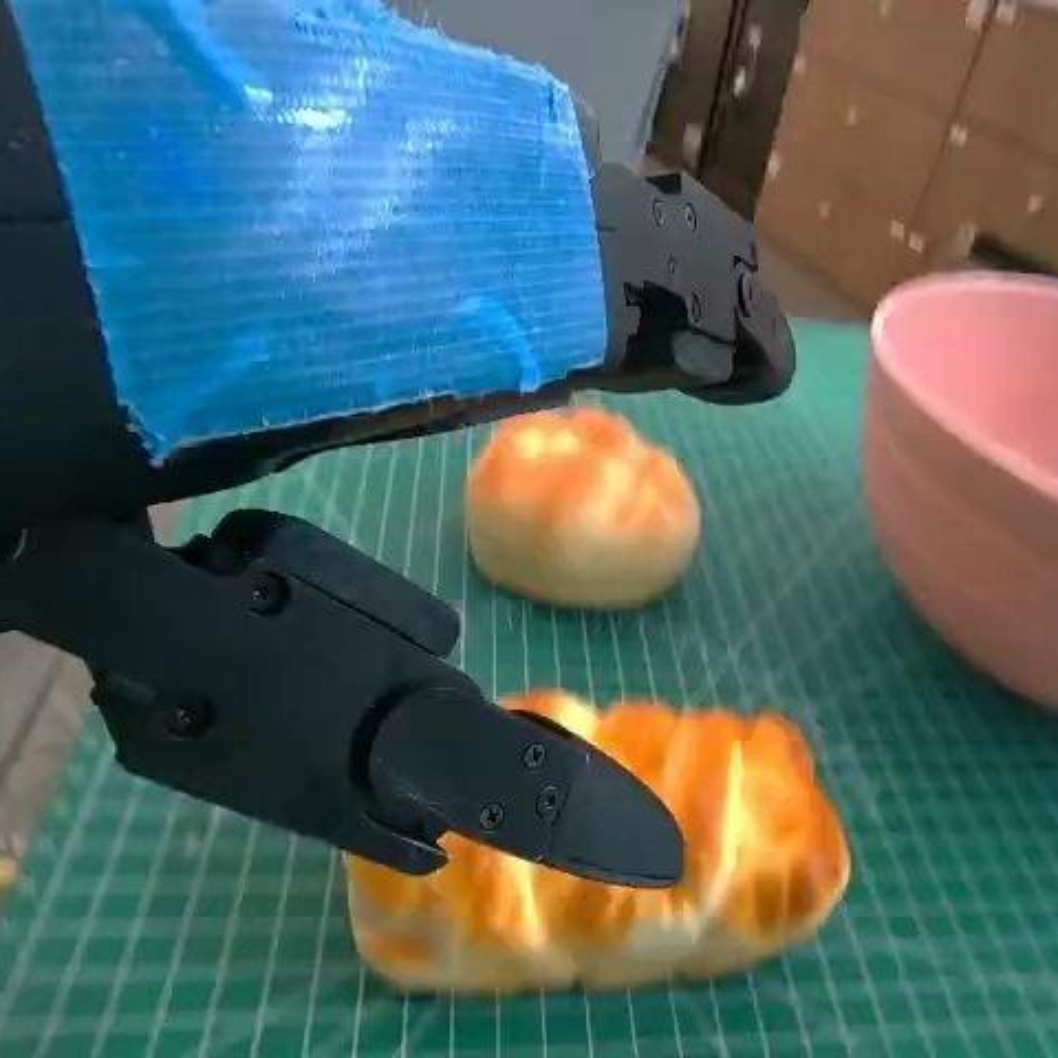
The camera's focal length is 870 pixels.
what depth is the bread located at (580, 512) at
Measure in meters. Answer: 0.27 meters
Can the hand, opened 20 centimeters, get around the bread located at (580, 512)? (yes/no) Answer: Yes
